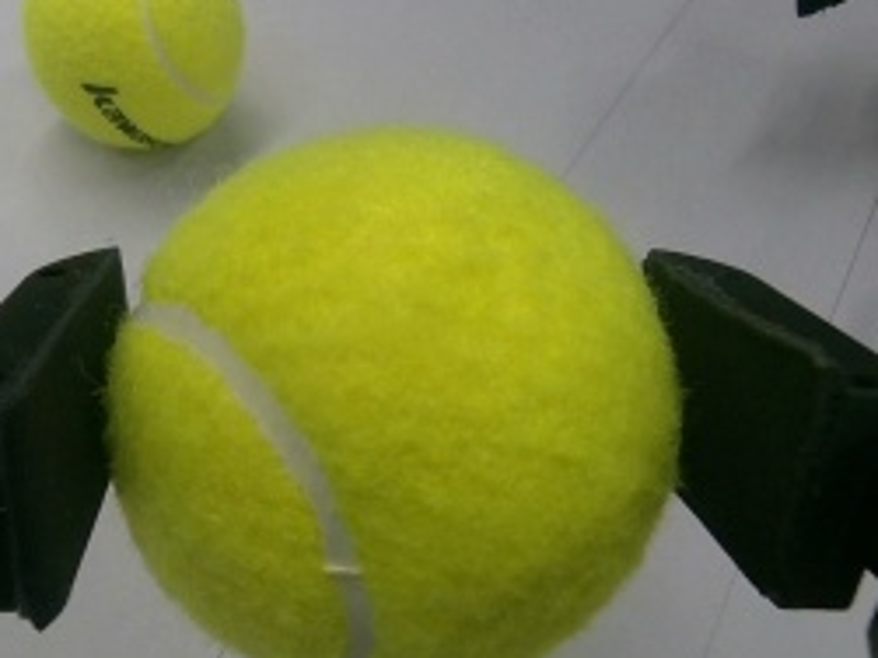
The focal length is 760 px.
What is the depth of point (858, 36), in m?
0.31
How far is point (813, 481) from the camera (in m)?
0.08
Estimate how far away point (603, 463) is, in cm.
8.1
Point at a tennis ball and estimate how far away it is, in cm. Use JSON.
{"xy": [390, 390], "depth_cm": 7.6}
